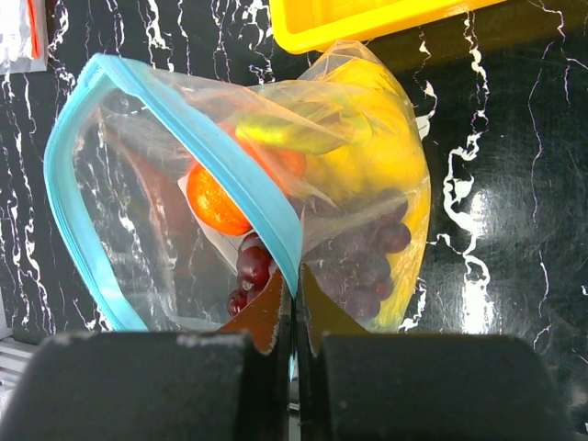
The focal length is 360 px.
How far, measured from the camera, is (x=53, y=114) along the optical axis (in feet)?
1.606

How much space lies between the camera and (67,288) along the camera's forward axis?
527mm

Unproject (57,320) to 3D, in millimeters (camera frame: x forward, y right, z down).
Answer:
(548, -370, 148)

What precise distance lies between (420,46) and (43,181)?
1.731 ft

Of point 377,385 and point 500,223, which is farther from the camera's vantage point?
point 500,223

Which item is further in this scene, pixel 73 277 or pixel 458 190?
pixel 73 277

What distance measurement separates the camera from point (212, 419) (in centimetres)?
3.0

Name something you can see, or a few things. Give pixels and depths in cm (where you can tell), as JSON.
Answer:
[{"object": "zip-top bag", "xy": [139, 184]}, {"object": "yellow tray", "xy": [386, 22], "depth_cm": 24.6}]

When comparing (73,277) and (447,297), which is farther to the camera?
(73,277)

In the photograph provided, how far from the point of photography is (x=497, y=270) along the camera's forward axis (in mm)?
292

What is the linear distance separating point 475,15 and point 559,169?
0.441 feet

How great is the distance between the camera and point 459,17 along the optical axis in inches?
11.01

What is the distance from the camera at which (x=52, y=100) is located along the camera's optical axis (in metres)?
0.486

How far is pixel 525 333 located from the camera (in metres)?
0.290

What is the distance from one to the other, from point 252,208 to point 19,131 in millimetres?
594

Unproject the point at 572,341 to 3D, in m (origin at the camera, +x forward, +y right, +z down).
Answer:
(0.277, 0.214, 0.091)

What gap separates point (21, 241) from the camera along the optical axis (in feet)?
1.830

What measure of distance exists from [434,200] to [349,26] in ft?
0.503
